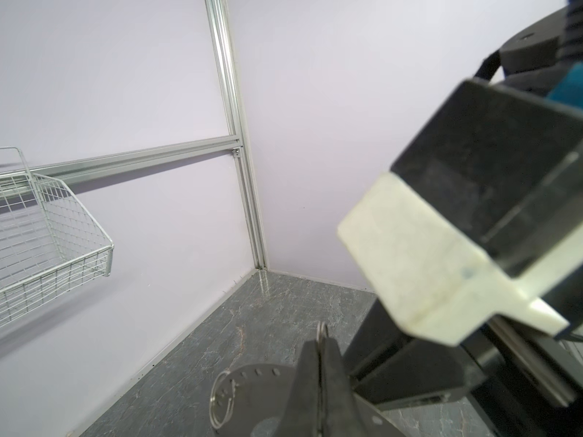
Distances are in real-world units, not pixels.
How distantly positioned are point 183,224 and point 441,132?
2.128ft

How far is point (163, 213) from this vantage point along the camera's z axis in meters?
0.580

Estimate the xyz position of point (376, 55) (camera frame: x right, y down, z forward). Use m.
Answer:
(0.183, -0.326, 0.506)

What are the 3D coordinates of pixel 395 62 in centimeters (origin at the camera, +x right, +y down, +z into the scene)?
(21.9, -30.7, 49.2)

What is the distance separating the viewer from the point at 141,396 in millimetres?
484

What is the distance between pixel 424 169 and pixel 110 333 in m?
0.629

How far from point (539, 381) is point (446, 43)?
55.8 cm

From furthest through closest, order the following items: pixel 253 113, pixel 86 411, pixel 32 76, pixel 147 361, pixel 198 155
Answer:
pixel 253 113, pixel 198 155, pixel 147 361, pixel 86 411, pixel 32 76

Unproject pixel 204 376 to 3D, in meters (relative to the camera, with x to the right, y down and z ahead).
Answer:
(-0.165, 0.287, 0.499)

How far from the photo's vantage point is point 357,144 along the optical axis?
585 mm

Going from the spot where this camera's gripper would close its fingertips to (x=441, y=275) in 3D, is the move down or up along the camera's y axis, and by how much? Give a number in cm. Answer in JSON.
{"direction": "up", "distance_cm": 4.0}

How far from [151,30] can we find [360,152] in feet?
1.635

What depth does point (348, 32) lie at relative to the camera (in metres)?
0.519

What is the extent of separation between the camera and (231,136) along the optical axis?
2.312ft

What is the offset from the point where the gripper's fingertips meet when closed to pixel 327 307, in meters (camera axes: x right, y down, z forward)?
(0.085, 0.159, 0.522)

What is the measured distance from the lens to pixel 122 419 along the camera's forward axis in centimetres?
45.1

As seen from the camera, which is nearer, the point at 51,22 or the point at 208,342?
the point at 51,22

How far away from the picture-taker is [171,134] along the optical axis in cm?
57.3

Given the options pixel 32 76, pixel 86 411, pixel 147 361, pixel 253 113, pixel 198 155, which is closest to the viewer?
pixel 32 76

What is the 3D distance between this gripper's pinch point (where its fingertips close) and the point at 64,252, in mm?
487

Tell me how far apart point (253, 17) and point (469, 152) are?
740 mm

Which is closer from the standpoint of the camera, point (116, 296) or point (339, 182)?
point (116, 296)

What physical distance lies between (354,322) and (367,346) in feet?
1.607

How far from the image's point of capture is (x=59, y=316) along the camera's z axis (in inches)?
17.55

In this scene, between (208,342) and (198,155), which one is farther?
(198,155)

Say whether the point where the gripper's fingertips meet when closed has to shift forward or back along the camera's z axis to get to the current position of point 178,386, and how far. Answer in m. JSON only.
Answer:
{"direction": "forward", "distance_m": 0.395}

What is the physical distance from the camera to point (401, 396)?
0.097m
